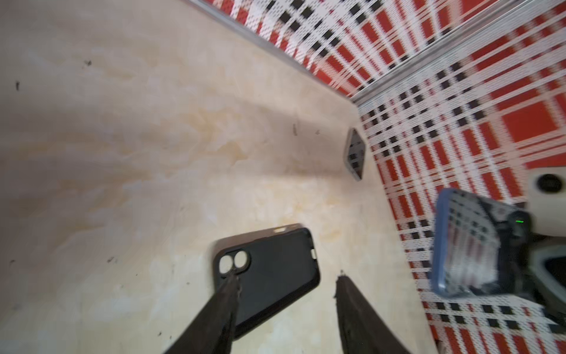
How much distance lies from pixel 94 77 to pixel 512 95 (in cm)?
76.7

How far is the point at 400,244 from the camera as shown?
1.856 feet

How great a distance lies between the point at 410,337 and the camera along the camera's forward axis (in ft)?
1.436

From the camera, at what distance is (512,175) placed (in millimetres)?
472

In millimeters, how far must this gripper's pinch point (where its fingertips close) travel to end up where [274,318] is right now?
158

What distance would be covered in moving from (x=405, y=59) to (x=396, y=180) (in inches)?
13.20

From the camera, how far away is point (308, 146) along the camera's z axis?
0.376 meters

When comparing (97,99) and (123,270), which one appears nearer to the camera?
(123,270)

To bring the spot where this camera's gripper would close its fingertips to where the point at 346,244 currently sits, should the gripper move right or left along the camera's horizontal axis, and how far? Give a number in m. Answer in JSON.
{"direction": "right", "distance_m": 0.111}

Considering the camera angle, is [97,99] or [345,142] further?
[345,142]

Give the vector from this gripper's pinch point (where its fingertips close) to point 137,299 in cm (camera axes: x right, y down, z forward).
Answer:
(-10.9, 3.4, 5.1)

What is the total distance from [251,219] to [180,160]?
9.8cm

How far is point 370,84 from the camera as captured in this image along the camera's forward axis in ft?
2.118

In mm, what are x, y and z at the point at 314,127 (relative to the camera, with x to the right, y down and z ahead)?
(56, -92, 413)

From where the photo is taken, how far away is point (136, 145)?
0.573 feet

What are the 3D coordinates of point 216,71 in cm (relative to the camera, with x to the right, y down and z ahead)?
(-9.6, -13.1, 26.9)

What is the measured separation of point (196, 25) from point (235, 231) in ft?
0.852

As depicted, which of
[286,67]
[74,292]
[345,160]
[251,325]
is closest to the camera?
[74,292]

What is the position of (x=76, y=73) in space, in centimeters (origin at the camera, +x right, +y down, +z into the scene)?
(-17.1, -7.7, 16.0)

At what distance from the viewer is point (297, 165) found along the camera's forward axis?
33.0 centimetres

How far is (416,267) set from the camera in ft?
1.997

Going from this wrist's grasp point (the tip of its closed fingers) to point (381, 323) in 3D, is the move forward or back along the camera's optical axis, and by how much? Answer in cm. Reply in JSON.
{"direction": "back", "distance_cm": 2.9}

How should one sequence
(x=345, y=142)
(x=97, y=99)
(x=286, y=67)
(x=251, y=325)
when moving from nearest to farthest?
(x=97, y=99), (x=251, y=325), (x=286, y=67), (x=345, y=142)

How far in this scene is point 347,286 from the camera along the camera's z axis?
0.274 feet

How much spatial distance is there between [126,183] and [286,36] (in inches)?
16.39

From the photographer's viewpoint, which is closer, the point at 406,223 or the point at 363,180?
the point at 363,180

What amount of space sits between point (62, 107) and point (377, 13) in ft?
1.769
